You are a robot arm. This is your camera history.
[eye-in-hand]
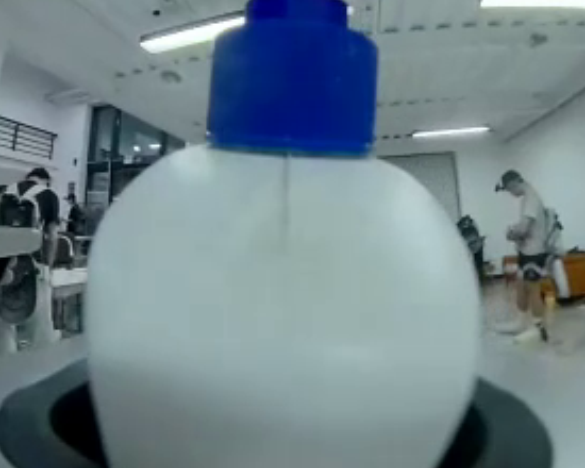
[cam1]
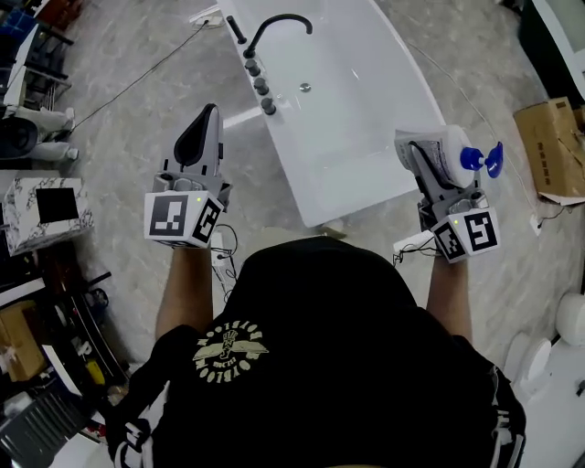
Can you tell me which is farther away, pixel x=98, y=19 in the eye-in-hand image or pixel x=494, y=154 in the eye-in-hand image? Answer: pixel x=494, y=154 in the eye-in-hand image
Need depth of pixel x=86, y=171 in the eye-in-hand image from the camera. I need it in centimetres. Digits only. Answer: 827
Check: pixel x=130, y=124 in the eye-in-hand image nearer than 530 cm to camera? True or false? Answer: false
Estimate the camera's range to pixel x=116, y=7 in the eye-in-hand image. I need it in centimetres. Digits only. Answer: 183
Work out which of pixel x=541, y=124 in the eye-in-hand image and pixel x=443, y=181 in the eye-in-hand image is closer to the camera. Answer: pixel x=541, y=124 in the eye-in-hand image
